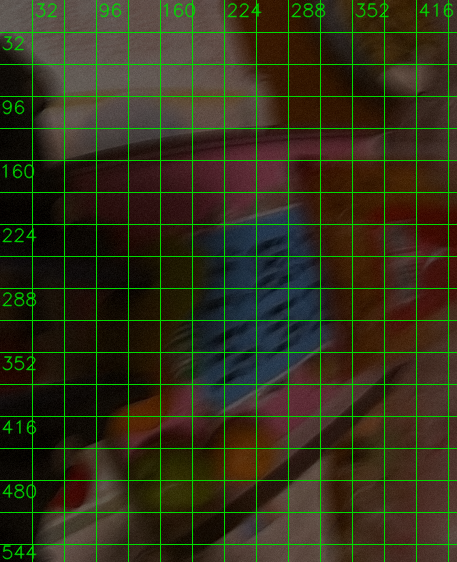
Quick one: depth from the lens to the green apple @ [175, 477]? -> 7.2 inches
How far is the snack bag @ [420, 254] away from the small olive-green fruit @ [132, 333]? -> 8.8 inches
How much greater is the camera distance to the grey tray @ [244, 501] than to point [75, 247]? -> 6.0 inches
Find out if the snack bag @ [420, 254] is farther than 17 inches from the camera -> Nope
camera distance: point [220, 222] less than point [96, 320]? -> Nope
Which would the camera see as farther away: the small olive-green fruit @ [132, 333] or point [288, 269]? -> Point [288, 269]
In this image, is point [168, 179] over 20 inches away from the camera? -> Nope
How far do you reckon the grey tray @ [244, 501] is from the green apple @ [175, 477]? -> 3.3 inches
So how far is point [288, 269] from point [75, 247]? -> 8.4 inches
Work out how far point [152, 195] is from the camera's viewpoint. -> 8.6 inches
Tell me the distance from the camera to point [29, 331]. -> 7.3 inches
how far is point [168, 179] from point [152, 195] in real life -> 0.6 inches
